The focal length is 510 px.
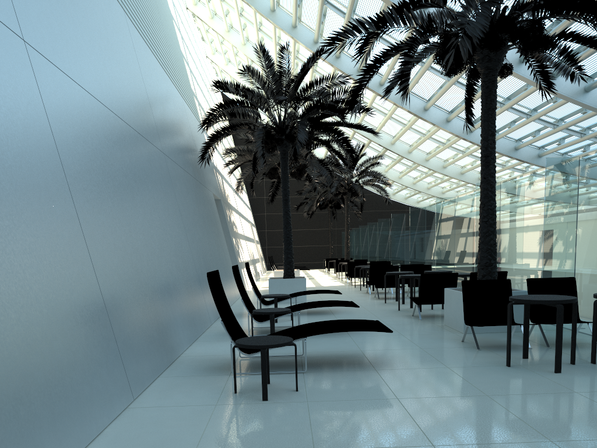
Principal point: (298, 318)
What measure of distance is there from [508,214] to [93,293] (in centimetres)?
847

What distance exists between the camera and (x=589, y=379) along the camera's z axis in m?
5.08

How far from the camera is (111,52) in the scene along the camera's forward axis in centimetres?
730

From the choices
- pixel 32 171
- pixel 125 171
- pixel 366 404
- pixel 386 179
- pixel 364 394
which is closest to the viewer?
pixel 32 171

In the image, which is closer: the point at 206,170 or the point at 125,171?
the point at 125,171

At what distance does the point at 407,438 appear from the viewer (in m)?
3.63

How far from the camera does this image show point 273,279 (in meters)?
13.5

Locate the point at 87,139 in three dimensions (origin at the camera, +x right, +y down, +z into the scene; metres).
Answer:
(-2.22, -1.88, 5.33)

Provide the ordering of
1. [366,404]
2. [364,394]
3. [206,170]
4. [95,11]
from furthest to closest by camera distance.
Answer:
[206,170], [95,11], [364,394], [366,404]

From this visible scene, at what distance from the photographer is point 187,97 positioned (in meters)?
15.3

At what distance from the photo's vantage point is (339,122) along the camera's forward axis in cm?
1349

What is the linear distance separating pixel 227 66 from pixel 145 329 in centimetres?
2907

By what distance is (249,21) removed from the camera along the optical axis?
21.6 meters

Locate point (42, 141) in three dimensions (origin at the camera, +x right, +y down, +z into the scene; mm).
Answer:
(-2122, -1470, 4218)

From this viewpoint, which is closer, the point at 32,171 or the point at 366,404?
the point at 32,171

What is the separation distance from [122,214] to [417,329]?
503 centimetres

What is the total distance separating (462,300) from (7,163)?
6428mm

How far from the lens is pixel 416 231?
16197mm

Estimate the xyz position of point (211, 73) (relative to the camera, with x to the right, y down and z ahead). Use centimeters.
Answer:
(-527, -1480, 3075)

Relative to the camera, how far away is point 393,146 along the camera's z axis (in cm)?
2526

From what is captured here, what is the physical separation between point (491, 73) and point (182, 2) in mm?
19479

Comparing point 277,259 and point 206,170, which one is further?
point 277,259

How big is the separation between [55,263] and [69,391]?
1.00 m
